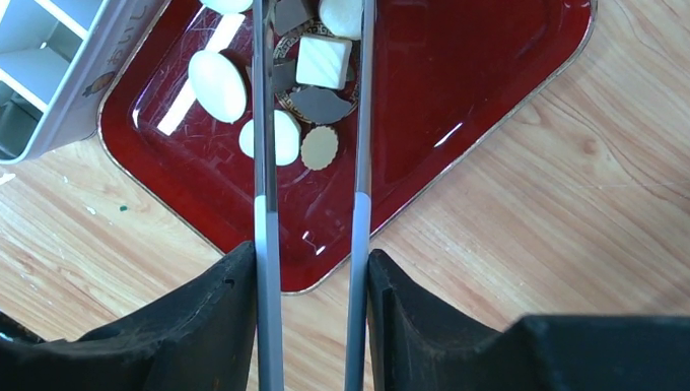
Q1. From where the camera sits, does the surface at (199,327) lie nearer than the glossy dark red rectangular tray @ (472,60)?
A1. Yes

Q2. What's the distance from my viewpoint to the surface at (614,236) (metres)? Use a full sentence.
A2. The surface at (614,236) has a depth from the camera of 0.260 metres.

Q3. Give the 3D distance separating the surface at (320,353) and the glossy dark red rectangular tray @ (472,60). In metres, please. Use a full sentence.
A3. The estimated distance from the glossy dark red rectangular tray @ (472,60) to the surface at (320,353) is 0.222 metres.

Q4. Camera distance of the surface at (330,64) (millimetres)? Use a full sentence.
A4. The surface at (330,64) has a depth from the camera of 225 millimetres.

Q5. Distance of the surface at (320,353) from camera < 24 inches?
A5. Yes

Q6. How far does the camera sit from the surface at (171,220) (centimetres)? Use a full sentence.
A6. In this image, the depth of the surface at (171,220) is roughly 29.0 centimetres.

